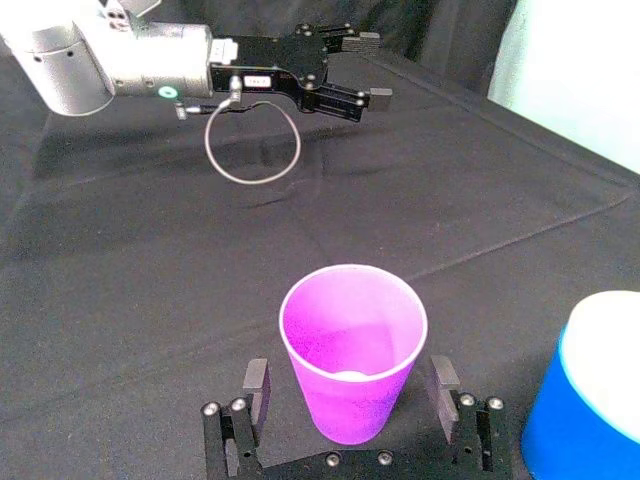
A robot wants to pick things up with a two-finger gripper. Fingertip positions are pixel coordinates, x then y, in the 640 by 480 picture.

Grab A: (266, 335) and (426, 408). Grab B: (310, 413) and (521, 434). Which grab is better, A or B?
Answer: A

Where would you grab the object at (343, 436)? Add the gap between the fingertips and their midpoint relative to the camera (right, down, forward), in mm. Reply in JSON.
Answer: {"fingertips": [[262, 344], [441, 356]], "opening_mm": 85, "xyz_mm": [13, 50, 188]}

